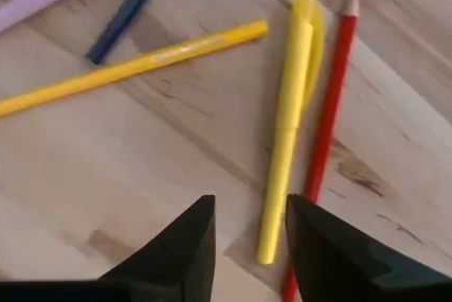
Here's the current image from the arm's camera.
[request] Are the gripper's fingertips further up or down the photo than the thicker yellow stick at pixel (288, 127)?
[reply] down
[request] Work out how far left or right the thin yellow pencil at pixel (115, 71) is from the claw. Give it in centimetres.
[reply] left: 6cm
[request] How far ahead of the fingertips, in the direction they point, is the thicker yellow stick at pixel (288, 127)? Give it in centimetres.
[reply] ~7cm
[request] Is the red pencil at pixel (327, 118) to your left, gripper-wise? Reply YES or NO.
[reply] NO
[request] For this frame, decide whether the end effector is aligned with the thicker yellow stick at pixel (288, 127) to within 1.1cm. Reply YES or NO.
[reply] NO
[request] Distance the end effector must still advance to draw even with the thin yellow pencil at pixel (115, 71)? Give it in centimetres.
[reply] ~7cm
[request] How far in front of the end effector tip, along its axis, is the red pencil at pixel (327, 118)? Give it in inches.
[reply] ~3in
